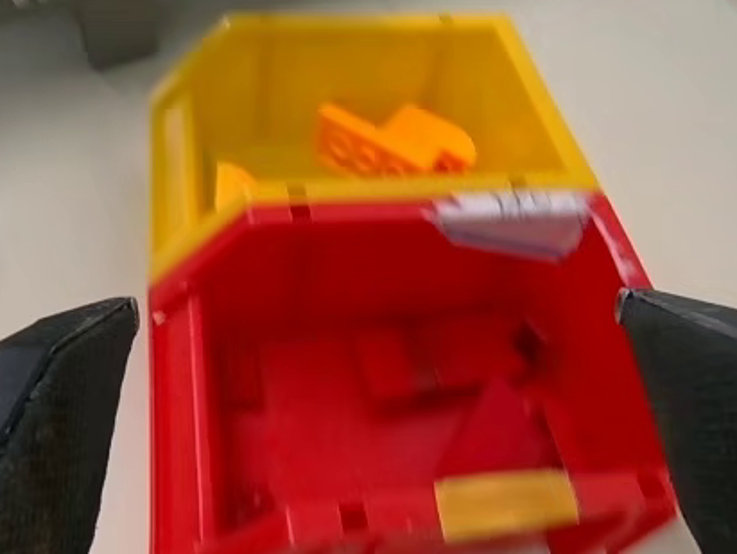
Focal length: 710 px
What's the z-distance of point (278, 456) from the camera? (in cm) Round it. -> 26 cm
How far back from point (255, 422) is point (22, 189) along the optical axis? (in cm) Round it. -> 6 cm
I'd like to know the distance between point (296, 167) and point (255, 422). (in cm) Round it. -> 14 cm
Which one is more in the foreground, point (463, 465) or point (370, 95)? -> point (463, 465)
